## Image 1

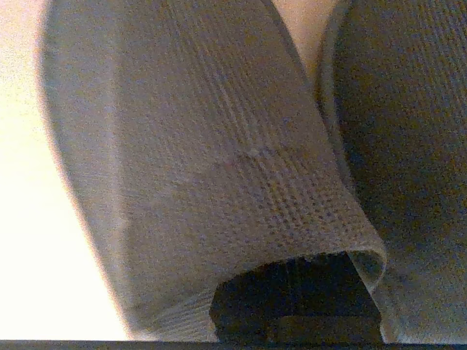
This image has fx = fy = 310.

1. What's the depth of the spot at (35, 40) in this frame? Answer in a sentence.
Its depth is about 15 cm.
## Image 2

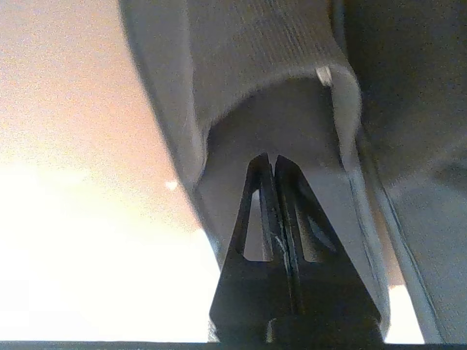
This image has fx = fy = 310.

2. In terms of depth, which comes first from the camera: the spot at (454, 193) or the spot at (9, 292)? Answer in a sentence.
Pretty sure it's the spot at (454, 193).
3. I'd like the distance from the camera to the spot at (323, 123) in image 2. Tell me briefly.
Estimated at 15 cm.
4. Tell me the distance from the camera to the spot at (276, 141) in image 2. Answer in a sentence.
I'd estimate 15 cm.
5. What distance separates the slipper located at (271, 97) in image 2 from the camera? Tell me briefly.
Roughly 15 cm.
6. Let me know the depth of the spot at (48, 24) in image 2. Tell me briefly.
Looks like 17 cm.
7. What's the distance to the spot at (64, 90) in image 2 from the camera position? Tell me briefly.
Depth: 17 cm.
